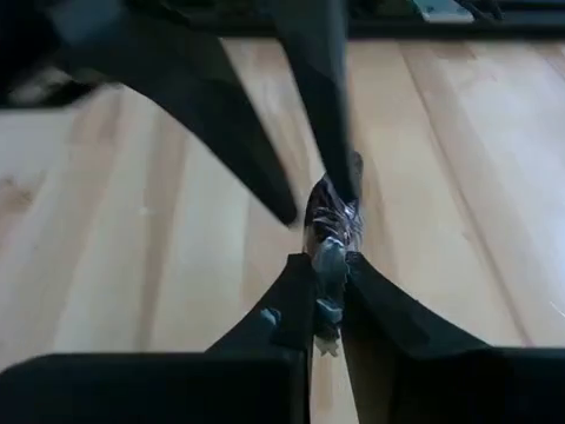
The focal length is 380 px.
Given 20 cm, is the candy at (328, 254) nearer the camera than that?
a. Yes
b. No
a
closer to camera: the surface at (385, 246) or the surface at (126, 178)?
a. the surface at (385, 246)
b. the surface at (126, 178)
a
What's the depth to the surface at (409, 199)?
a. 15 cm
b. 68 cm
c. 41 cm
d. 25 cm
d
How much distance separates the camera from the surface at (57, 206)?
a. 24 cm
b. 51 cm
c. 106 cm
a
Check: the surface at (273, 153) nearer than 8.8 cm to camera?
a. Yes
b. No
b
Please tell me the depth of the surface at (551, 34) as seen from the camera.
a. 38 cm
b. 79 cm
a
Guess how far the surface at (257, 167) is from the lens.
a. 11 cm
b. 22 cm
a
